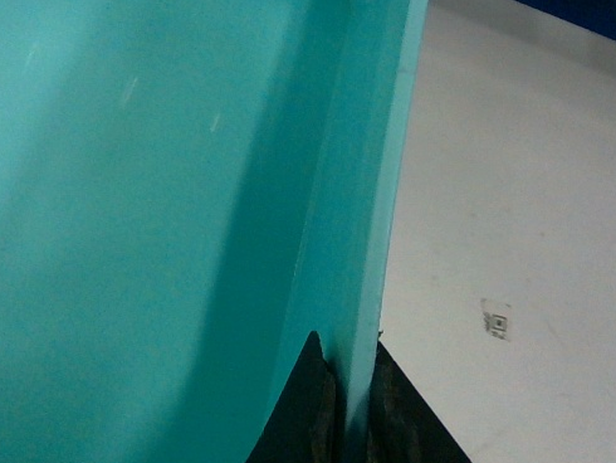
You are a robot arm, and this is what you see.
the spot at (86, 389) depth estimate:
6.5 inches
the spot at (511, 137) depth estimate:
12.5 inches
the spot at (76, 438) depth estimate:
6.4 inches
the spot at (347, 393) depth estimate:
3.2 inches
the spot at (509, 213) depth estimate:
11.7 inches
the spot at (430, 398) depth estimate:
9.8 inches
